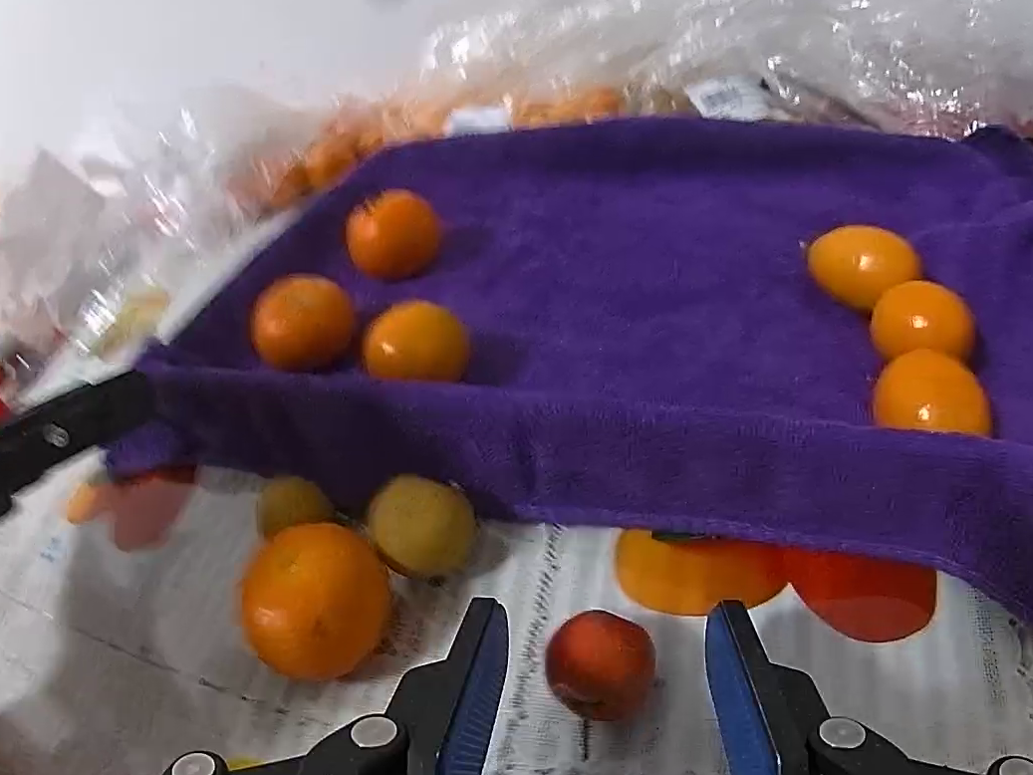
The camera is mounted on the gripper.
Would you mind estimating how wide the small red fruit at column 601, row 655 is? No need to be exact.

2 centimeters

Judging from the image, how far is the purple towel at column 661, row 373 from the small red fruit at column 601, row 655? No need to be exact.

10 centimeters

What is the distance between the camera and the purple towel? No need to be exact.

19 centimeters

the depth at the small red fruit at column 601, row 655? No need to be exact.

12 centimeters

